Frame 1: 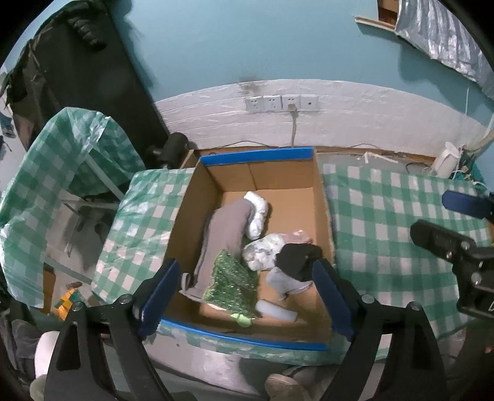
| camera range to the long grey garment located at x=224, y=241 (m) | 0.29 |
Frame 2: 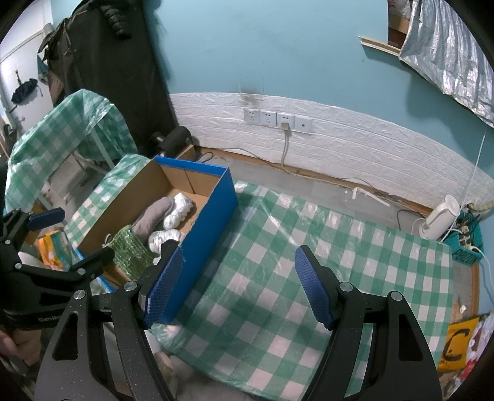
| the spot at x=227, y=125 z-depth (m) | 0.99 |
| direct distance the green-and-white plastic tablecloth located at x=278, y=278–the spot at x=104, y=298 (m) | 0.31 |
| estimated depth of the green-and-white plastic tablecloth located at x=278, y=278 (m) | 0.33 |
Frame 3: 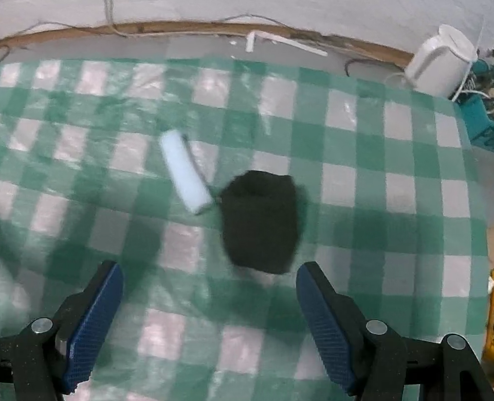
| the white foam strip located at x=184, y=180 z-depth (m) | 0.23 |
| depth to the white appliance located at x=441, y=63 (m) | 0.54 |
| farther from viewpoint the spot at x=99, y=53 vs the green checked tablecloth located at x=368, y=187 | spot at x=99, y=53 |
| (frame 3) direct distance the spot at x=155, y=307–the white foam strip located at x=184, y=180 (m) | 0.10 |
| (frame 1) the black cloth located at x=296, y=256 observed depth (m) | 0.25 |
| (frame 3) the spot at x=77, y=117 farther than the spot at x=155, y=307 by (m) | 0.03 |
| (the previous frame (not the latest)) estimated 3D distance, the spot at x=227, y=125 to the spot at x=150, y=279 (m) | 1.02 |
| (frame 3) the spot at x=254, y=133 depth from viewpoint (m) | 0.25 |
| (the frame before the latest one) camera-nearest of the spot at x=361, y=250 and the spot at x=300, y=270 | spot at x=300, y=270 |
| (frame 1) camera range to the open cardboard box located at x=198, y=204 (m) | 0.36 |
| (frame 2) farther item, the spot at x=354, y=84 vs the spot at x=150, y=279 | spot at x=354, y=84 |
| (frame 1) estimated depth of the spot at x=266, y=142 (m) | 0.98 |
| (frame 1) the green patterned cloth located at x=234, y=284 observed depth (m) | 0.25 |
